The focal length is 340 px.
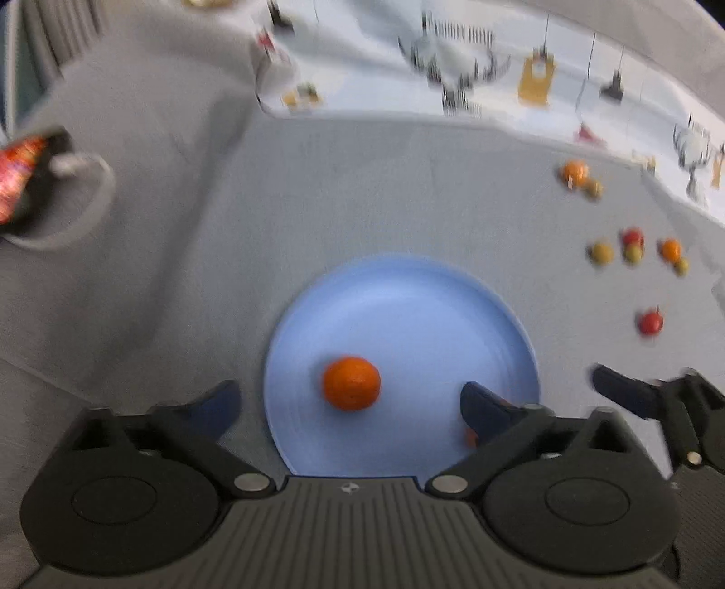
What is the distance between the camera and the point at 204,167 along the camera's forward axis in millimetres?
260

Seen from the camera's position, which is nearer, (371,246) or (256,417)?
(256,417)

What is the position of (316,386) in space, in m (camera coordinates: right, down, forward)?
(-0.026, 0.059, 0.231)

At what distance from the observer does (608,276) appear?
1.002 ft

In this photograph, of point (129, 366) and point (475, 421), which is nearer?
point (475, 421)

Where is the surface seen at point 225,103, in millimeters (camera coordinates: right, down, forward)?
(-121, -189, 264)

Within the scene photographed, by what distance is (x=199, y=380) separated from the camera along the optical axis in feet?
0.74

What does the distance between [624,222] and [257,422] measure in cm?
50.8

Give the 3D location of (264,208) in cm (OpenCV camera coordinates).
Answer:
(-8.6, -9.2, 31.3)

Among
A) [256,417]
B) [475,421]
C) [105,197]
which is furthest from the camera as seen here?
[256,417]

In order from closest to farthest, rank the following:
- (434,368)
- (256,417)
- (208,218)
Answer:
(256,417) → (434,368) → (208,218)

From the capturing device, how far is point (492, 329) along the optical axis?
252 millimetres

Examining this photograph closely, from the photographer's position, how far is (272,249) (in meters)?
0.29

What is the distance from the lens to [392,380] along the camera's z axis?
9.40 inches

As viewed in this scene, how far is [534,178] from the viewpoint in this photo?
1.209ft

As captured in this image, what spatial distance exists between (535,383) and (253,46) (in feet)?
1.34

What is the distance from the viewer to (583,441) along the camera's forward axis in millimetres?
66

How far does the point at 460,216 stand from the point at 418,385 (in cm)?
18.6

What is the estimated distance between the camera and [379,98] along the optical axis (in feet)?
1.42

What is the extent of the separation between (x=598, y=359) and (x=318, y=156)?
367 mm

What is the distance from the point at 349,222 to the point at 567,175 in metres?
0.31

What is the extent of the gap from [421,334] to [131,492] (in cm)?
22.9

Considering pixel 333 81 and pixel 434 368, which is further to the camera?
pixel 333 81
